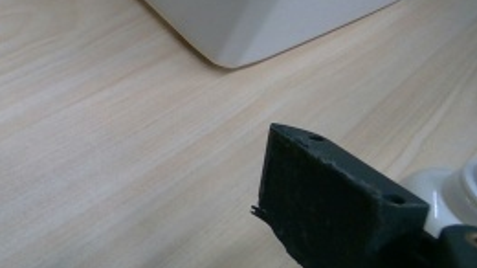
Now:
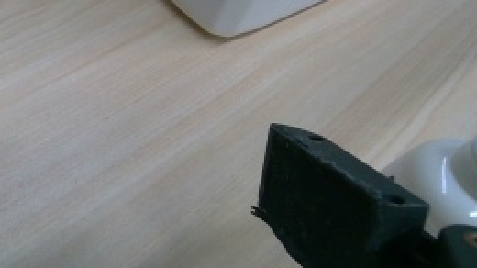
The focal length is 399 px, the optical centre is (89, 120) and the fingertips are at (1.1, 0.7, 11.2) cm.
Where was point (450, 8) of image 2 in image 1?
[436, 46]
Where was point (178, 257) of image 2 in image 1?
out of view
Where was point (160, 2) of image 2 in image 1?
[168, 33]
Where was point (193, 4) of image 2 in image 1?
[200, 35]
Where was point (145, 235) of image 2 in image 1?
[158, 254]
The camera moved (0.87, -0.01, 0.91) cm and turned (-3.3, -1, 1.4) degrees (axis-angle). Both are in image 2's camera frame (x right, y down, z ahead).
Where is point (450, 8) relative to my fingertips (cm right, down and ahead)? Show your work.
Match in image 1: (436, 46)
Lens distortion: small
Corrected for the turn = (436, 46) rotated by (3.3, 1, -1.4) degrees = (451, 12)
Disparity in y = 12 − 8 = 4 px, too small to triangulate
Estimated depth ≈ 23.9 cm
Right of the camera ≈ 21.9 cm
Down from the camera ≈ -6.8 cm
Offset = (right, down, depth) − fingertips = (21.9, -6.8, 23.9) − (1.1, 0.7, 11.2) = (20.8, -7.5, 12.7) cm
Between the fingers? no
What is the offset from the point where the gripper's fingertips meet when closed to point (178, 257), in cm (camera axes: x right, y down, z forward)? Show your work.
Match in image 1: out of view, so can't triangulate
Estimated depth ≈ 13.0 cm
Right of the camera = (x − centre x) × depth / focal length = (178 − 89) × 13.0 / 399 = 2.9 cm
Down from the camera = (y − centre y) × depth / focal length = (257 − 120) × 13.0 / 399 = 4.5 cm
Offset = (right, down, depth) − fingertips = (2.9, 4.5, 13.0) − (1.1, 0.7, 11.2) = (1.8, 3.8, 1.8) cm
Between the fingers? no
